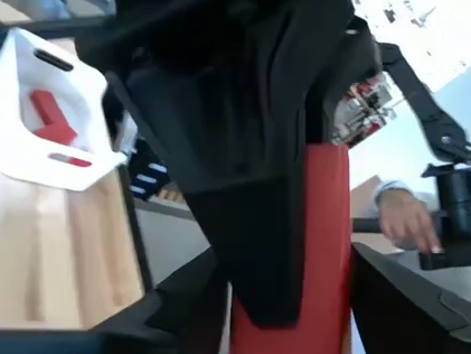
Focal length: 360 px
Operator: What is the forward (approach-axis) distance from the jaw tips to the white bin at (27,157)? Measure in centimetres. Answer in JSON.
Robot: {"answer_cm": 31.6}
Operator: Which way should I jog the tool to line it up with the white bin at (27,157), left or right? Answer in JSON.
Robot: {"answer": "left"}
